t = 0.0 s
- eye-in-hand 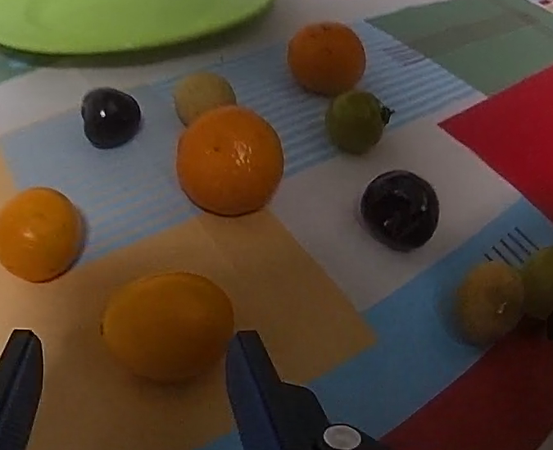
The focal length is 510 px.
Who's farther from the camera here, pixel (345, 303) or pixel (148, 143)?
pixel (148, 143)

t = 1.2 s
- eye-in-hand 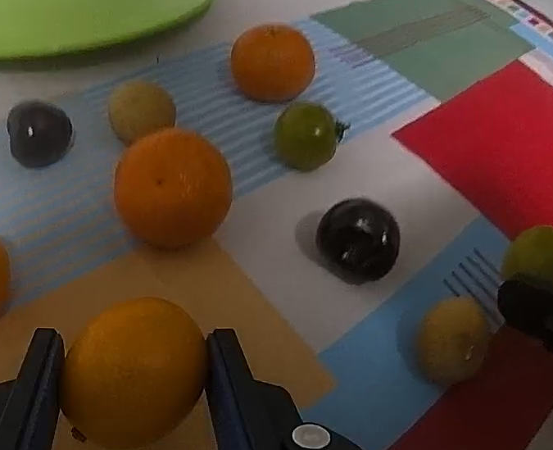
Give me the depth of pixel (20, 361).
roughly 138 mm

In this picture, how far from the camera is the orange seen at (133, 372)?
roughly 93 mm

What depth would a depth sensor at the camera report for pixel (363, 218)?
roughly 172 mm

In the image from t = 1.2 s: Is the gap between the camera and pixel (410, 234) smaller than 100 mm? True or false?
false

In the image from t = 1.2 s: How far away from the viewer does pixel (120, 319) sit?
roughly 101 mm

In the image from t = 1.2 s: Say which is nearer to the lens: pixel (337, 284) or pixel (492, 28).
pixel (337, 284)

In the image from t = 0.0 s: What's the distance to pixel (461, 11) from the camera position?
roughly 370 mm

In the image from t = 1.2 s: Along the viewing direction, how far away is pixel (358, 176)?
roughly 222 mm

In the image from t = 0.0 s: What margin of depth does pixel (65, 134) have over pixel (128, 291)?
roughly 88 mm

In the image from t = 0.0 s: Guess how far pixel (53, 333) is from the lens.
roughly 154 mm

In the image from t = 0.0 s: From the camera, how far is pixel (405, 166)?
roughly 228 mm

